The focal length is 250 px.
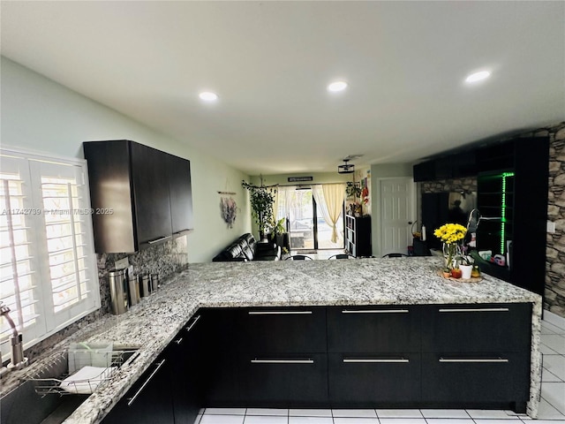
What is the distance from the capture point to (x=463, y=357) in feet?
5.92

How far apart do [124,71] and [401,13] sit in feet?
4.81

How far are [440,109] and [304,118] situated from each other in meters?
1.23

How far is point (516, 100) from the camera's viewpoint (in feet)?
6.99

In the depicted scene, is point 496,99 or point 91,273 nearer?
point 91,273

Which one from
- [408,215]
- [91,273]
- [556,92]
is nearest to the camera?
[91,273]

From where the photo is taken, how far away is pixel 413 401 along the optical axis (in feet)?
6.11

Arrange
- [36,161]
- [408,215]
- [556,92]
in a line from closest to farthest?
[36,161]
[556,92]
[408,215]

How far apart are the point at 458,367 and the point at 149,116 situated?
3.17 meters

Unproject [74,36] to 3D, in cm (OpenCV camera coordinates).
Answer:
(-94, -79, 112)

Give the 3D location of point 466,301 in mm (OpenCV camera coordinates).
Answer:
(1290, 628, 1747)

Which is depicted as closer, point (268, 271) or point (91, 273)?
point (91, 273)

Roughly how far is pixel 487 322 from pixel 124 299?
2598 millimetres

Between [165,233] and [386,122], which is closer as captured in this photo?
[165,233]

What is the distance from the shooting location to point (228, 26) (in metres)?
1.10

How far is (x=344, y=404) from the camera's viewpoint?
194cm

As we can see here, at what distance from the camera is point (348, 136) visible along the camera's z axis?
3.17 meters

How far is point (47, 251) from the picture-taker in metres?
1.39

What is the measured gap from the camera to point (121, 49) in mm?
1231

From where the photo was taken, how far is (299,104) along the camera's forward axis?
204 cm

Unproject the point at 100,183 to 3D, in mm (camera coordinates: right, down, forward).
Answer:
(-1223, -193, 1673)

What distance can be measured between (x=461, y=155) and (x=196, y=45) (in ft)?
14.6

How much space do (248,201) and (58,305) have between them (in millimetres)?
6206
